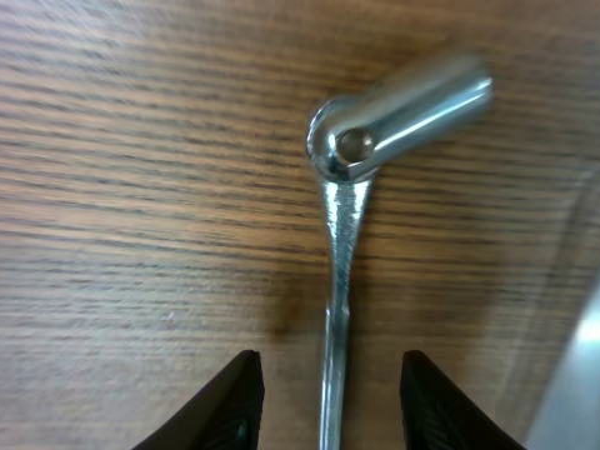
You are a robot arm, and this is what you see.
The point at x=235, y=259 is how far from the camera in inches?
4
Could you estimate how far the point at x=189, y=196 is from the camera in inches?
4
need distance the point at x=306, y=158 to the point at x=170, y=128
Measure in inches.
1
